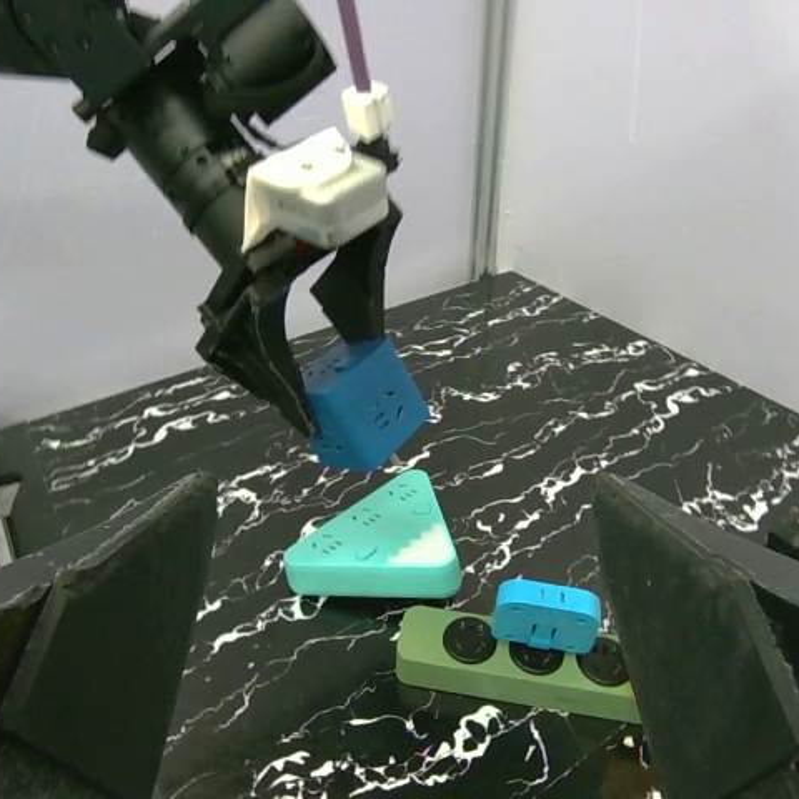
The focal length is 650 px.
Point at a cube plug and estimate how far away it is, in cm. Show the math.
Position in the image: (363, 405)
Opposite edges: (318, 428), (411, 377)
Apparent size = √((411 - 318)² + (428 - 377)²) = 106 px
Physical size ≈ 6.5 cm
Distance = focal length · physical size / apparent size = 650 · 6.5 / 106 = 39.9 cm
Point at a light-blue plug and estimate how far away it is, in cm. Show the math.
Position in the image: (545, 611)
Opposite edges: (495, 608), (602, 625)
Apparent size = √((602 - 495)² + (625 - 608)²) = 108 px
Physical size ≈ 6.5 cm
Distance = focal length · physical size / apparent size = 650 · 6.5 / 108 = 39.1 cm
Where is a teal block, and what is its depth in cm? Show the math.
Position in the image: (377, 543)
Opposite edges: (287, 580), (446, 527)
Apparent size = √((446 - 287)² + (580 - 527)²) = 168 px
Physical size ≈ 12.8 cm
Distance = focal length · physical size / apparent size = 650 · 12.8 / 168 = 49.5 cm
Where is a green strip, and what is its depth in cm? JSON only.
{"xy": [470, 653], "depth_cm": 43.4}
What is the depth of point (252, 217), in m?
0.299
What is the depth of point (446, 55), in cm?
84.1
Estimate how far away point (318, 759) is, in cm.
40.5
